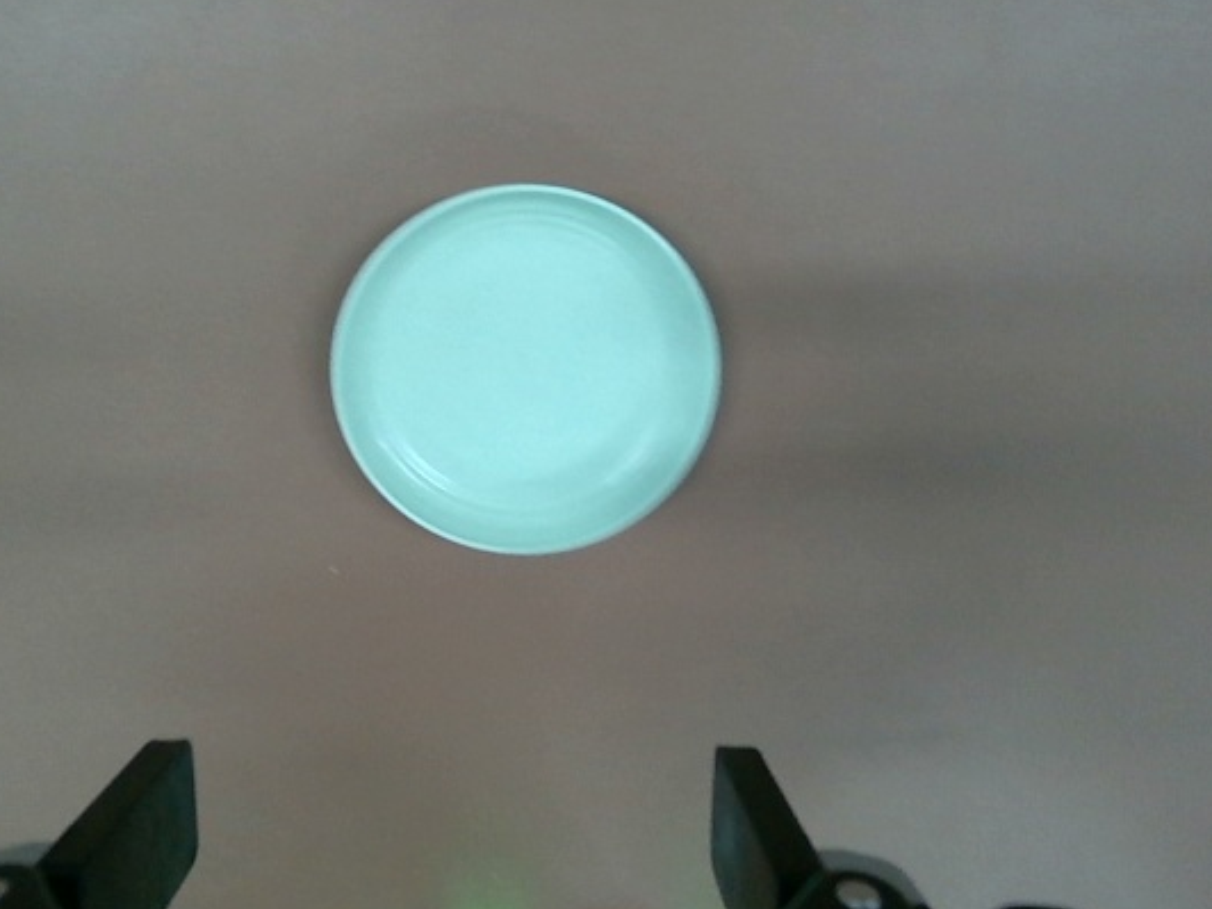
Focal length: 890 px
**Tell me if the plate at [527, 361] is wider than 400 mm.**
No.

